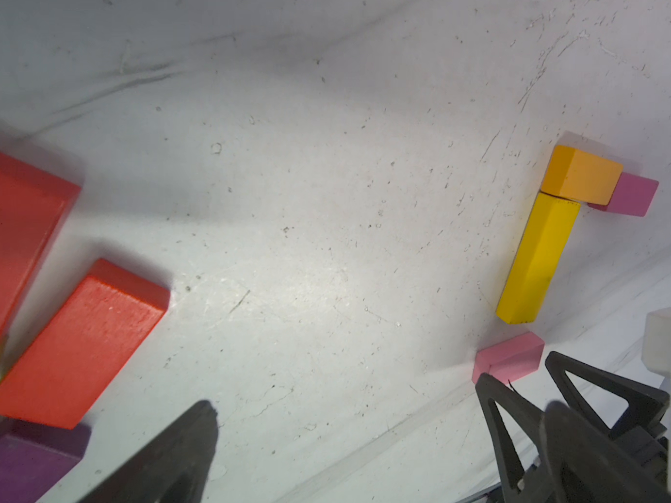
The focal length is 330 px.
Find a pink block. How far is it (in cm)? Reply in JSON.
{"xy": [508, 361], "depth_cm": 25.6}
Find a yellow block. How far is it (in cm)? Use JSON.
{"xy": [553, 213], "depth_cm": 21.6}
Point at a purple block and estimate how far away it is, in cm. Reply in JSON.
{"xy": [20, 460], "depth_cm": 12.4}
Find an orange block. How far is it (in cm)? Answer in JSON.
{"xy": [81, 348], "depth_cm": 12.0}
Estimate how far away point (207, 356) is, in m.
0.159
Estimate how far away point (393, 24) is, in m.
0.143
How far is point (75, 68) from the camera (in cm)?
10.5
